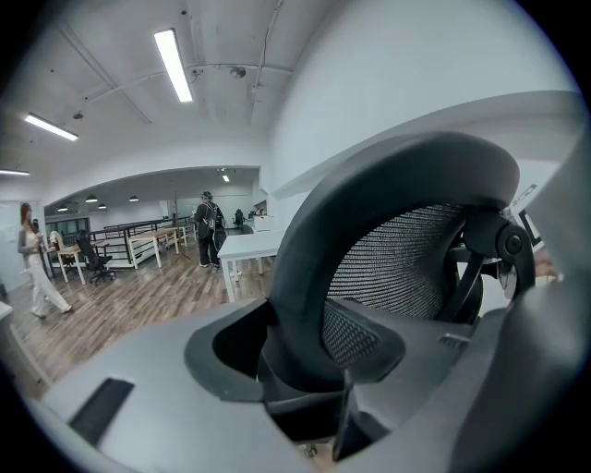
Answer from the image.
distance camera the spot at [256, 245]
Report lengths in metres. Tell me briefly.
The spot at [256, 245] is at a depth of 1.47 m.
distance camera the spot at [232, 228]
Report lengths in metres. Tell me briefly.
The spot at [232, 228] is at a depth of 5.03 m.
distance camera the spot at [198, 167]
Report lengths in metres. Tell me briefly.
The spot at [198, 167] is at a depth of 2.48 m.
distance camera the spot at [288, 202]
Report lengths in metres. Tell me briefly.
The spot at [288, 202] is at a depth of 2.35 m.
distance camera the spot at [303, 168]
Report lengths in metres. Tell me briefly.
The spot at [303, 168] is at a depth of 1.33 m.
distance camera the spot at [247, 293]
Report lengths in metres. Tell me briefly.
The spot at [247, 293] is at a depth of 1.86 m.
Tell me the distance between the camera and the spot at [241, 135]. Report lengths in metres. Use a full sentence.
From the lens, the spot at [241, 135] is about 2.65 m away.
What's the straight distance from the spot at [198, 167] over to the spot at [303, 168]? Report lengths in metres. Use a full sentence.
The estimated distance from the spot at [303, 168] to the spot at [198, 167] is 2.58 m.
